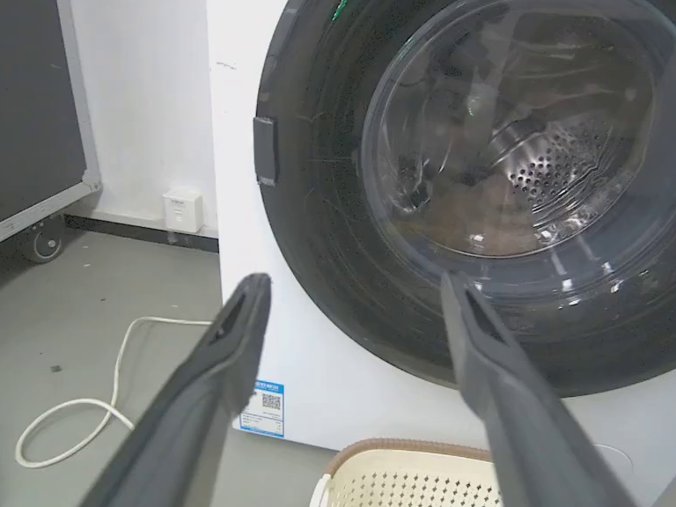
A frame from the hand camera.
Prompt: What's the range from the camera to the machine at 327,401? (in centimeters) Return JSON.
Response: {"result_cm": 58.0}

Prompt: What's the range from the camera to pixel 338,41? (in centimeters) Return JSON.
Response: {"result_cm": 36.1}

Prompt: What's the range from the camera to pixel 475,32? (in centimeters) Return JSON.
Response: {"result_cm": 36.5}

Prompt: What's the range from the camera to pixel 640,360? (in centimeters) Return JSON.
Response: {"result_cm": 39.1}

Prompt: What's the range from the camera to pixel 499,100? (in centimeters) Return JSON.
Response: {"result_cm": 40.0}

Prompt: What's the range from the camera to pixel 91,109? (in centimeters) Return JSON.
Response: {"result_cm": 108.8}

